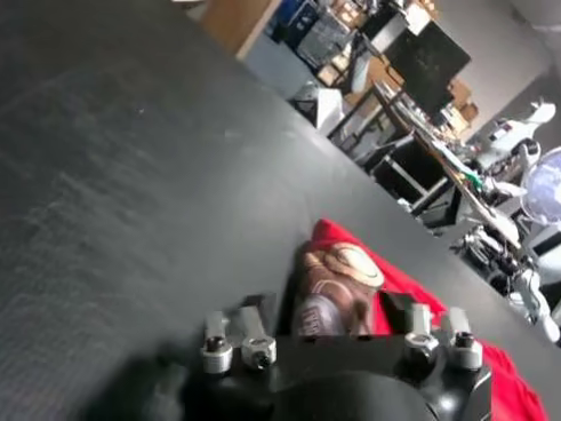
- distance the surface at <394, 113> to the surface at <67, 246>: 2.32 meters
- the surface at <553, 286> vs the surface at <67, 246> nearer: The surface at <67, 246>
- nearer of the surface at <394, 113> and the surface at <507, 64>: The surface at <394, 113>
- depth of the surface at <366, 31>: 2.72 meters
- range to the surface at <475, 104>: 6.05 meters
